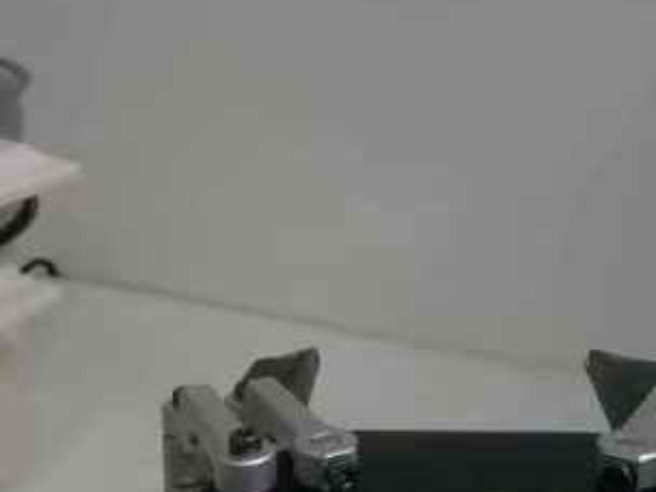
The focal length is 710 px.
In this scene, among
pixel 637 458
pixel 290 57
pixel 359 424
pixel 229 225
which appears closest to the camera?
pixel 637 458

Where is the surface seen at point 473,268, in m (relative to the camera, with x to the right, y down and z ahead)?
(0.119, 0.018, 0.570)

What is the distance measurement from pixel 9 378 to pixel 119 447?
86 mm

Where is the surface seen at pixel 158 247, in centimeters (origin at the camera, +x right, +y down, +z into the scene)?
(-14.7, 0.0, 65.0)

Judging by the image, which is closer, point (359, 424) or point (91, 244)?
point (359, 424)

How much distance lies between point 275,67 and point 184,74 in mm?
80

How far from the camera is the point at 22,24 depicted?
62.8 cm

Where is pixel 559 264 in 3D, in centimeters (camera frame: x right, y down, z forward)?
(18.5, 1.5, 54.7)

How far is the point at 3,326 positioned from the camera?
329 millimetres

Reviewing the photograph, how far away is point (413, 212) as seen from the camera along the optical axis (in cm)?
57.1

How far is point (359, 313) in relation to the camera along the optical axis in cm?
61.2

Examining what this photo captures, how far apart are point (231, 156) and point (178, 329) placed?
14.9 centimetres

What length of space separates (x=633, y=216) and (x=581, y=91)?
0.105 m

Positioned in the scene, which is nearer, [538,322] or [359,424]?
[359,424]

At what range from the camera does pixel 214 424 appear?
0.530 feet

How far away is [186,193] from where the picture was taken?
0.627m

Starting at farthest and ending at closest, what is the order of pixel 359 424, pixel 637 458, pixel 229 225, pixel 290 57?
pixel 229 225 → pixel 290 57 → pixel 359 424 → pixel 637 458

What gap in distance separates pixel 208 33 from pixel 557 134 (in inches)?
11.46

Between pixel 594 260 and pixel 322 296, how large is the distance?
0.753 feet

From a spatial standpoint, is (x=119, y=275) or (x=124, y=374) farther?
(x=119, y=275)

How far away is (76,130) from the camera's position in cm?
64.1

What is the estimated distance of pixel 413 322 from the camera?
600mm

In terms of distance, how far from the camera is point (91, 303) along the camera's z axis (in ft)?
2.109
